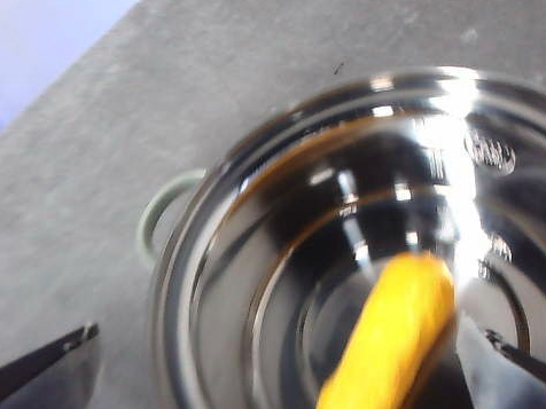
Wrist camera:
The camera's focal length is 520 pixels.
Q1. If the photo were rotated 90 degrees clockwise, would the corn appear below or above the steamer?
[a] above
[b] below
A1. b

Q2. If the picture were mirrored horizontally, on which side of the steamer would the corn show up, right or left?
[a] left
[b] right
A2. a

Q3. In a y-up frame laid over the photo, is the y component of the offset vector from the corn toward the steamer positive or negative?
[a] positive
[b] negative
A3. a

